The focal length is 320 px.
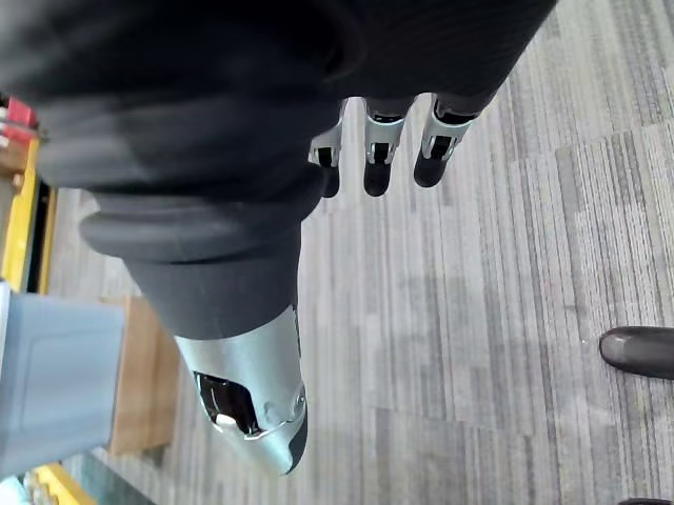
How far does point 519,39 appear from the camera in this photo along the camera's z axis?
63 millimetres

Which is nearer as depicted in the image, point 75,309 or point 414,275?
point 414,275

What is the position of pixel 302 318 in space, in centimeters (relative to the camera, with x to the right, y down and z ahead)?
(-6.6, 13.7, 80.9)

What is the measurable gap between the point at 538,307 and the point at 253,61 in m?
0.609

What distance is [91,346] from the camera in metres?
1.044

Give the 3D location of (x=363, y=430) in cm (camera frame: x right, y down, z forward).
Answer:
(7.2, 34.4, 66.1)

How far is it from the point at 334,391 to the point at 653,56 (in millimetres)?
829

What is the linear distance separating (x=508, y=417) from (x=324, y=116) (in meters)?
0.613

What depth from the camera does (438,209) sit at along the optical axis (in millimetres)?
649

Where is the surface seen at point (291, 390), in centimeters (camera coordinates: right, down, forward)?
(-1.0, 3.4, 8.6)

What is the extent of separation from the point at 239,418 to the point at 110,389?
1.293 m

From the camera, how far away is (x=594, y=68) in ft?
1.769

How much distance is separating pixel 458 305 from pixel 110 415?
1.172m

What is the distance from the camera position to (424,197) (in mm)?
670

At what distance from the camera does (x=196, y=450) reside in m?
0.974

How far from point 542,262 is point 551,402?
22.1 centimetres

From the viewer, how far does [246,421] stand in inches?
3.20

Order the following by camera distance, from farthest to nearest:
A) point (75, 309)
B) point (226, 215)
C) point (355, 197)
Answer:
point (75, 309), point (355, 197), point (226, 215)

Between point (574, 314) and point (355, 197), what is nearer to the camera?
point (574, 314)

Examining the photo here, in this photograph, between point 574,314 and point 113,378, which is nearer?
point 574,314

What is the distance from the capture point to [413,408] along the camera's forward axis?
0.610 m

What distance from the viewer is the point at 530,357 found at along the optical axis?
521 millimetres

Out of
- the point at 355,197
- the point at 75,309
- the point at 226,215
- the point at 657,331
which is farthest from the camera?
the point at 75,309
